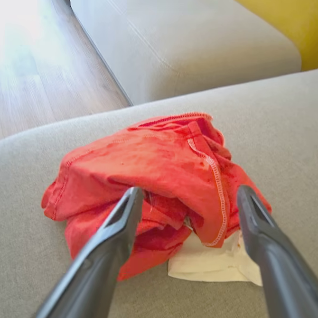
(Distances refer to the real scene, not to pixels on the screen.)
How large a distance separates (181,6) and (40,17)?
3.693ft

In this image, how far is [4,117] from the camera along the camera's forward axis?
3.265ft

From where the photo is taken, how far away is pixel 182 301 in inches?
10.88

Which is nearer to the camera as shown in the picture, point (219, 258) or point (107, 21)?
point (219, 258)

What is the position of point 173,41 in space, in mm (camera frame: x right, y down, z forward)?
(47, -384, 764)

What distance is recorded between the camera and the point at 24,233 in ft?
1.127

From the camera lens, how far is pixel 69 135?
425mm

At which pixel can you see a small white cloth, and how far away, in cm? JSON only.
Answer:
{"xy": [211, 263], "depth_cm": 30.1}

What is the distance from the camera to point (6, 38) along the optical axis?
4.620 ft

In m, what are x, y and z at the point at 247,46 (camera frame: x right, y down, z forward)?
(0.311, -0.395, 0.783)

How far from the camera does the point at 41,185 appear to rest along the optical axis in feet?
1.266

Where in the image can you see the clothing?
[149,164]

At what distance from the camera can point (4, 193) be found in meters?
0.388

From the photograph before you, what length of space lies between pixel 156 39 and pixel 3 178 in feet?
2.025

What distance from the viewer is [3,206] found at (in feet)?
1.228

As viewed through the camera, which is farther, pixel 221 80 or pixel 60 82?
pixel 60 82

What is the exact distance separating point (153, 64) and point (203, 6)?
20.58 inches

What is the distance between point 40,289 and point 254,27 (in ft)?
3.330

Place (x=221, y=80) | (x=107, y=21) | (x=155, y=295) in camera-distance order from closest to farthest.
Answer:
(x=155, y=295) → (x=221, y=80) → (x=107, y=21)
